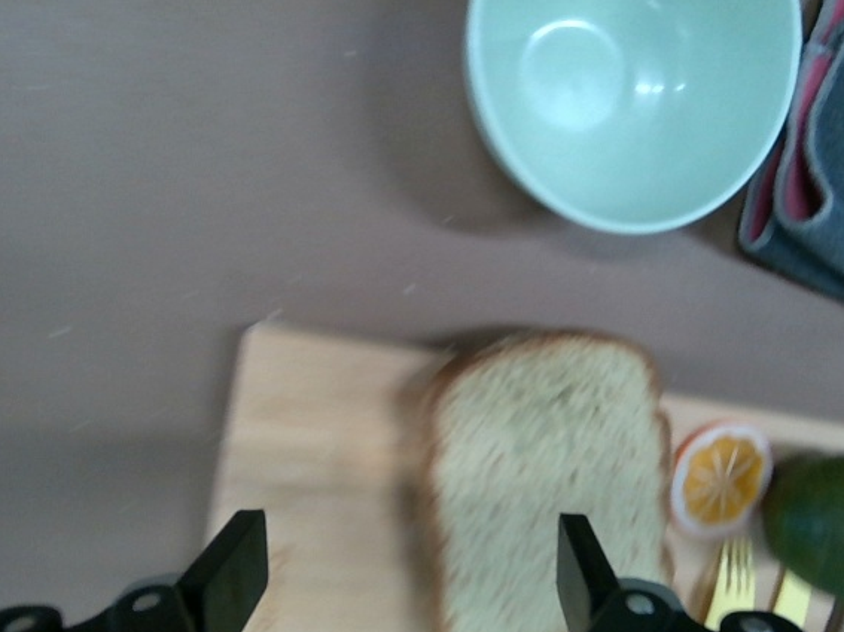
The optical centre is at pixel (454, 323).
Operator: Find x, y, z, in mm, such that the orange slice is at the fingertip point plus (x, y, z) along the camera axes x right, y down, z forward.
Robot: (139, 6, 109)
